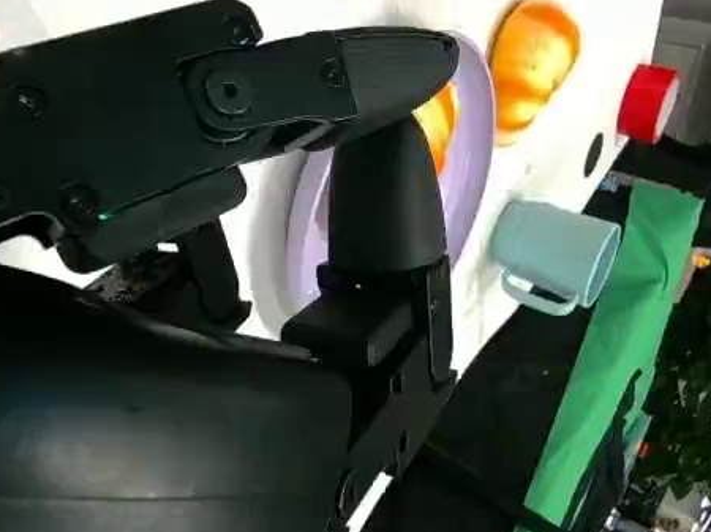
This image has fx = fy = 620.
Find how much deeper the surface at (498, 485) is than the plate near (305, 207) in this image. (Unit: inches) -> About 23.4 inches.
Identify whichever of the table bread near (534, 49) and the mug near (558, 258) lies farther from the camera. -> The mug.
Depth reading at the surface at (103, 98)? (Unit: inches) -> About 2.8 inches.
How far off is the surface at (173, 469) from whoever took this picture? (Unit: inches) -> About 2.4 inches.
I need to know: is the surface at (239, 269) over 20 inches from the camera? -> No.
